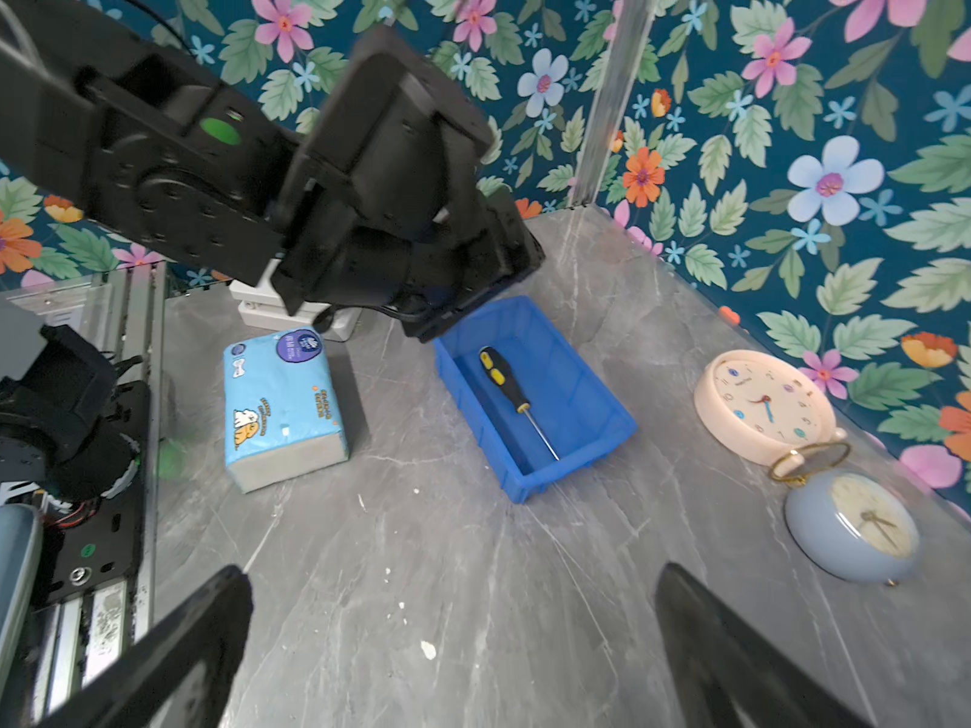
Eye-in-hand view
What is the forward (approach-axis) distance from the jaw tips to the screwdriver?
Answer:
32.6 cm
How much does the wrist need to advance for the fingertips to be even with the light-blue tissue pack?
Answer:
25.4 cm
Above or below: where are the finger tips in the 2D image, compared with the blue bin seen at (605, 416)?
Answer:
below
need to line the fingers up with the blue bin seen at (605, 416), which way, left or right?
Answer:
right
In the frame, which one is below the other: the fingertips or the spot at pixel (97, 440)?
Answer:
the fingertips
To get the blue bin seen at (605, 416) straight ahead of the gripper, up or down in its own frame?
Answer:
down
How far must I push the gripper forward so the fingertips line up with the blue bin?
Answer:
26.1 cm
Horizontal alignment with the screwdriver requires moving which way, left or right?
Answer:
right
